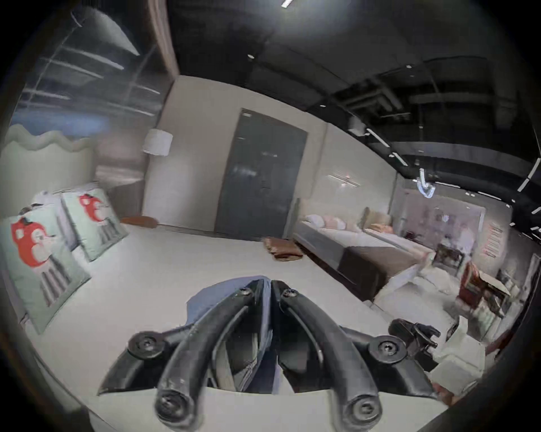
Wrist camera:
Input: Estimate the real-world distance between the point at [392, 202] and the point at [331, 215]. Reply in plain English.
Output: As the crow flies, the point at [392, 202] to the point at [331, 215] is 3.35 m.
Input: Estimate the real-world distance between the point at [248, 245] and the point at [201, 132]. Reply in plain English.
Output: As the crow flies, the point at [248, 245] to the point at [201, 132] is 2.21 m.
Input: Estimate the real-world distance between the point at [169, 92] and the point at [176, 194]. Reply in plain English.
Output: As the crow flies, the point at [169, 92] to the point at [176, 194] is 1.90 m.
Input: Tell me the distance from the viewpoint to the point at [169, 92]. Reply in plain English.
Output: Looking through the camera, the point at [169, 92] is about 1.90 m away.
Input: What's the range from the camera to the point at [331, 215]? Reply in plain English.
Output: The estimated depth of the point at [331, 215] from the camera is 3.38 m.
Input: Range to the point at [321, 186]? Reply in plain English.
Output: Seen from the camera, the point at [321, 186] lies at a depth of 3.45 m.
